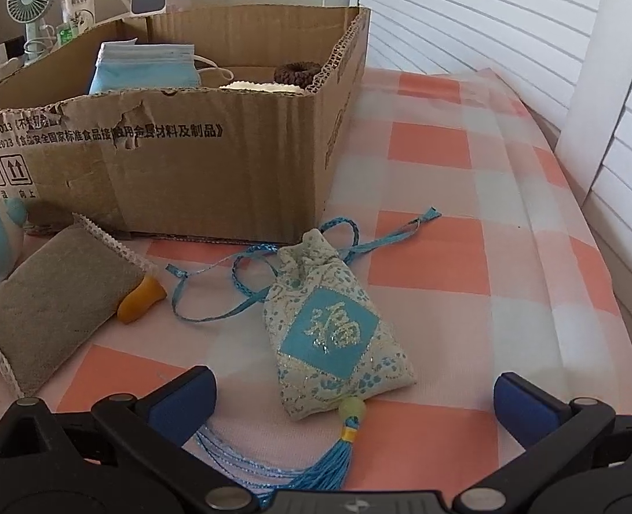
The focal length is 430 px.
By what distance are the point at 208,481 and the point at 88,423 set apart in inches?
1.63

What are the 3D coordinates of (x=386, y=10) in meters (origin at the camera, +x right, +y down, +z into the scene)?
(0.119, -0.454, 0.696)

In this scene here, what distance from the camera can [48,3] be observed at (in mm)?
575

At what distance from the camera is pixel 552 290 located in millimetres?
179

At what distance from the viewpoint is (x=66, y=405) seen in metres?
0.14

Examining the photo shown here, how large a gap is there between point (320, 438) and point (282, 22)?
34.0cm

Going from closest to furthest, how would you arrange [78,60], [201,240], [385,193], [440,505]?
[440,505] < [201,240] < [385,193] < [78,60]

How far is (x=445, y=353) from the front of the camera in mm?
156

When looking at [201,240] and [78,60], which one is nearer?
[201,240]

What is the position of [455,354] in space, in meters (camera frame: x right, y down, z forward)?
(0.053, 0.037, 0.156)

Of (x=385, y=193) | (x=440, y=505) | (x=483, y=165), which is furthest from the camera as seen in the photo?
(x=483, y=165)

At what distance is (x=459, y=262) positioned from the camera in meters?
0.19

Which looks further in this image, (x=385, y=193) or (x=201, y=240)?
(x=385, y=193)

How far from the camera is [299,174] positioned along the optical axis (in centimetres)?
16.8

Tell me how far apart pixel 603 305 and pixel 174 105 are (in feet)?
0.68

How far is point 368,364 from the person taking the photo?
0.14 m

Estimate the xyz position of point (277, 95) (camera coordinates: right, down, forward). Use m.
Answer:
(-0.015, -0.058, 0.147)

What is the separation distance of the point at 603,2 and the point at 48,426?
363 millimetres

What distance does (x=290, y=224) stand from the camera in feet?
0.61

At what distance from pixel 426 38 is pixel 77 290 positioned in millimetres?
593

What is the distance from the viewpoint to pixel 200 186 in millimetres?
179

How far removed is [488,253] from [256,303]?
4.39 inches

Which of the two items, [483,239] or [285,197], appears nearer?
[285,197]
